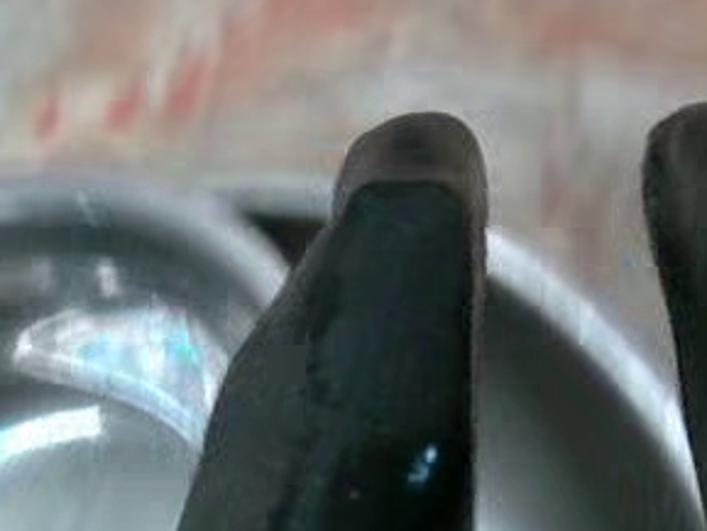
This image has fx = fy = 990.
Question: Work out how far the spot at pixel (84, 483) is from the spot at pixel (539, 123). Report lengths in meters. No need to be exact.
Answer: 0.11

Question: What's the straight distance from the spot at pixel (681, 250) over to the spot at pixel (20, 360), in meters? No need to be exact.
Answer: 0.13

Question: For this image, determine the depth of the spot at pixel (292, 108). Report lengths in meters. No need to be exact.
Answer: 0.24

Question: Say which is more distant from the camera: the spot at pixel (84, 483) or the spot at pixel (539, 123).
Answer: spot at pixel (539, 123)

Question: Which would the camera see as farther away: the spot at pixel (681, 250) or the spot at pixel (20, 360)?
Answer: spot at pixel (20, 360)

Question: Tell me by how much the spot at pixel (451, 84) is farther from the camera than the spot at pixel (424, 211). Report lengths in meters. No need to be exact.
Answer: 0.15

